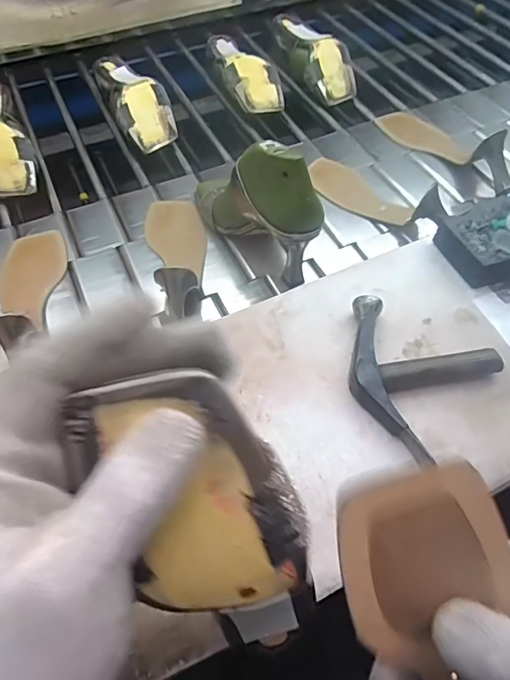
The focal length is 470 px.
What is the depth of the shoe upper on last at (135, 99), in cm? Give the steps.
Edges: (115, 55), (160, 149)
Physical size ≈ 16.2 cm
Size in pixels = √((160 − 115)² + (149 − 55)²) = 104 px
Depth = focal length × physical size / size in pixels = 470 × 16.2 / 104 = 73.2 cm
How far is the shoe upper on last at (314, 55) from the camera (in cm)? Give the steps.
Edges: (283, 14), (330, 107)
Physical size ≈ 18.0 cm
Size in pixels = √((330 − 283)² + (107 − 14)²) = 104 px
Depth = focal length × physical size / size in pixels = 470 × 18.0 / 104 = 81.3 cm
